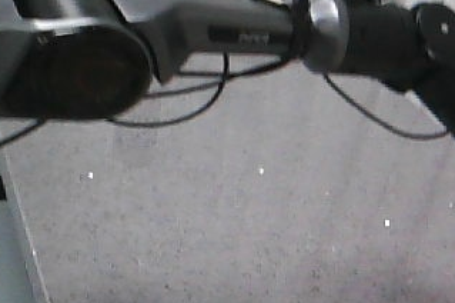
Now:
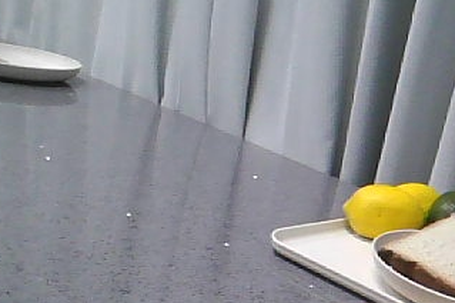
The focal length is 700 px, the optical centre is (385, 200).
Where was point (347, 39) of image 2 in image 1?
out of view
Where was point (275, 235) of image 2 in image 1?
out of view
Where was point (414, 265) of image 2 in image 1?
out of view
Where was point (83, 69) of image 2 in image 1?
hidden
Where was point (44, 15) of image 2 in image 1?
out of view
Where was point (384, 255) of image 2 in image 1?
out of view
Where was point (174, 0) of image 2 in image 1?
out of view
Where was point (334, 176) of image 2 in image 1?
out of view
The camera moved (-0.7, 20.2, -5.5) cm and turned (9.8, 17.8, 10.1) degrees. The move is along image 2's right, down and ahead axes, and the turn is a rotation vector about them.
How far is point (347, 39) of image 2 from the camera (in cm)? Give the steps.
Same point in image 1: out of view, so can't triangulate
Depth ≈ 104.1 cm
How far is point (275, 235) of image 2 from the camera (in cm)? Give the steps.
Same point in image 1: out of view, so can't triangulate
Depth ≈ 69.4 cm
